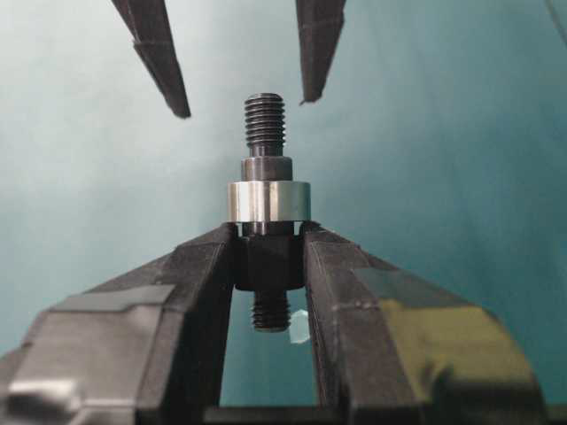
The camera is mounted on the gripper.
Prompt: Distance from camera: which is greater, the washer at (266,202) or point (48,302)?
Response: Point (48,302).

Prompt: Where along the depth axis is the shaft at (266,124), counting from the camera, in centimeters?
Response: 15.6 centimeters.

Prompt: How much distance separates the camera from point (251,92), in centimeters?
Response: 29.0 centimeters.

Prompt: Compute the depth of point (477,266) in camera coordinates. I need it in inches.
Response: 9.0 inches.

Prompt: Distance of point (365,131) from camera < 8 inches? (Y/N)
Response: N.

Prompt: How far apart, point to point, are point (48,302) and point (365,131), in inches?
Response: 6.3 inches.

